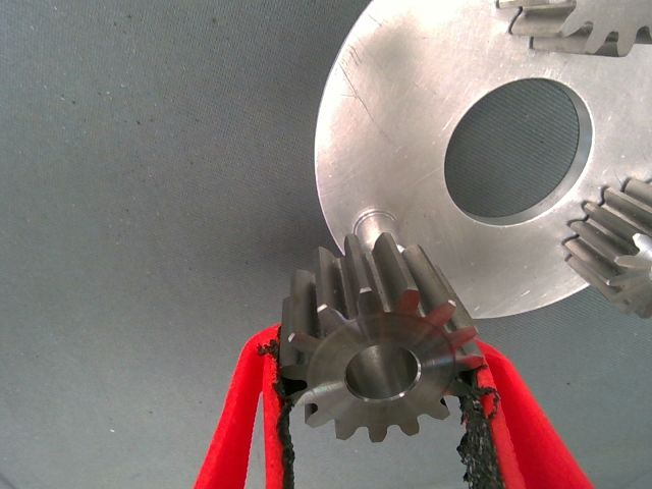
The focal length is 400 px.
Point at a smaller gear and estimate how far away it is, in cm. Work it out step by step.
Pixel: (609, 250)
Opposite edges: (608, 188), (608, 299)
Span in pixels = 299 − 188 = 111 px
Actual span ≈ 4.1 cm
Distance = focal length × actual span ÷ span in pixels = 400 × 4.1 ÷ 111 = 14.8 cm
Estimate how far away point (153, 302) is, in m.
0.17
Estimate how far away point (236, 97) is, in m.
0.13
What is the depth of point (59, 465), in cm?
21.6
